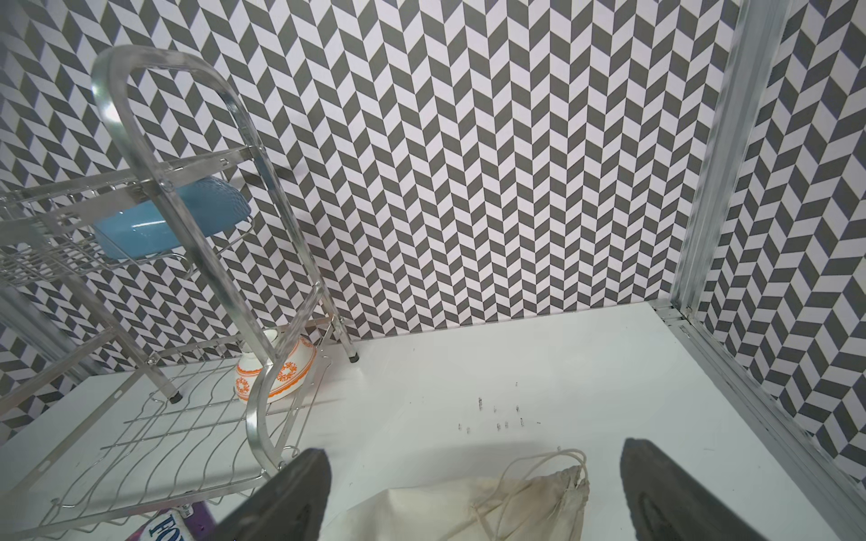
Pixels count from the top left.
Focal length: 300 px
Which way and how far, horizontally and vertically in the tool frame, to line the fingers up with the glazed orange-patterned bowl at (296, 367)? left 23.9 centimetres, then down 22.6 centimetres
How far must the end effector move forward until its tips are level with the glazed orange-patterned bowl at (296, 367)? 28.9 centimetres
